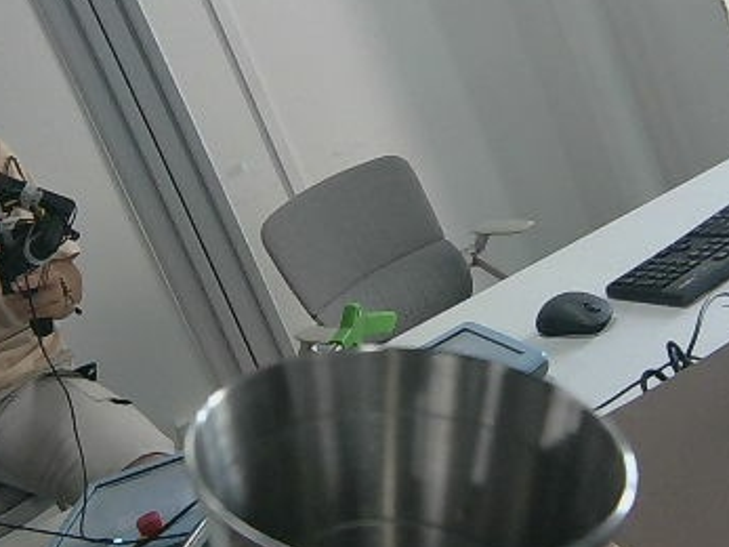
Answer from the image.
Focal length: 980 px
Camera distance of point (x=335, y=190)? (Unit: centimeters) 232.3 cm
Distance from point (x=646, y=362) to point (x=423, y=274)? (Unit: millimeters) 1257 mm
